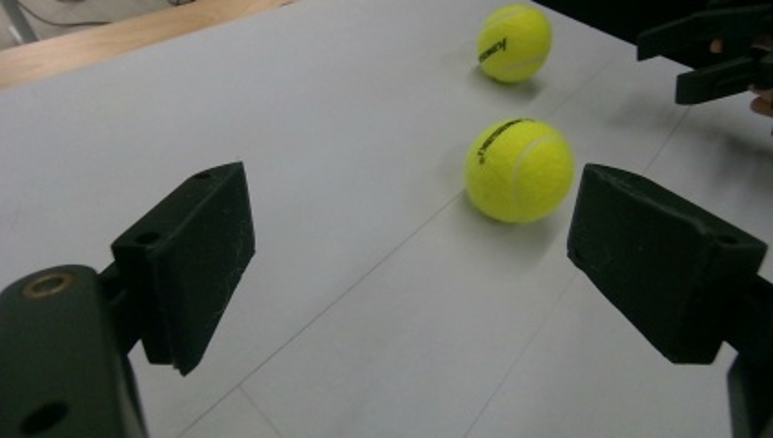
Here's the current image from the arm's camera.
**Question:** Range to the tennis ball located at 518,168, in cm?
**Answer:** Roughly 22.5 centimeters

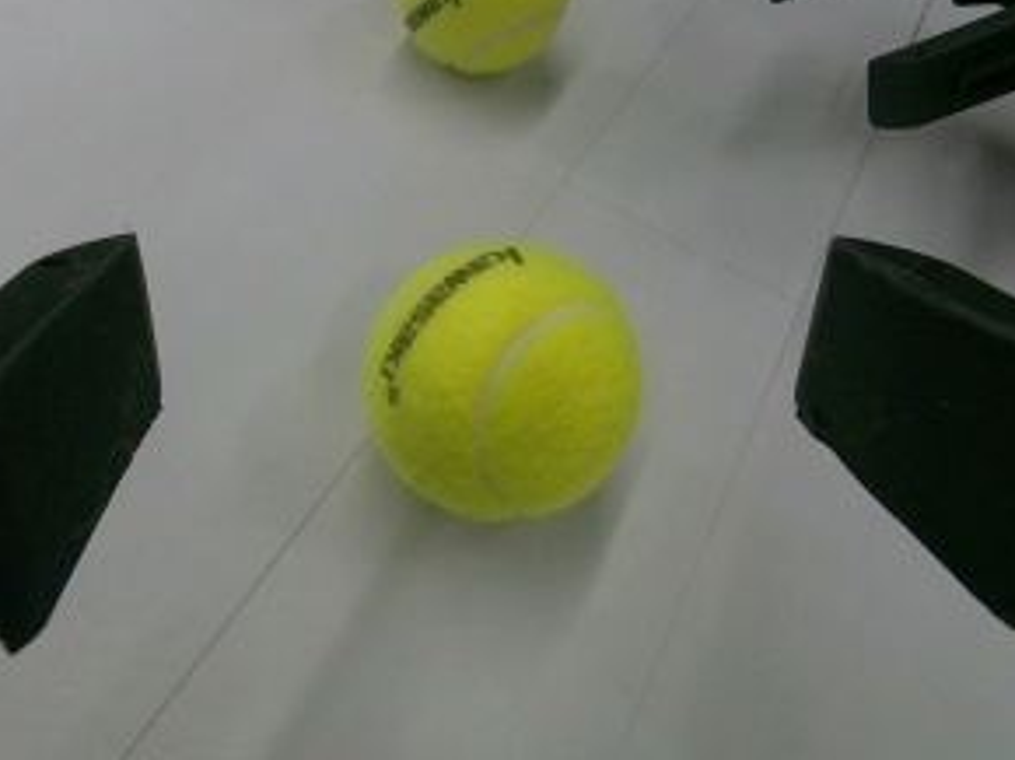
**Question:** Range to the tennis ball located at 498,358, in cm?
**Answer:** Roughly 15.7 centimeters

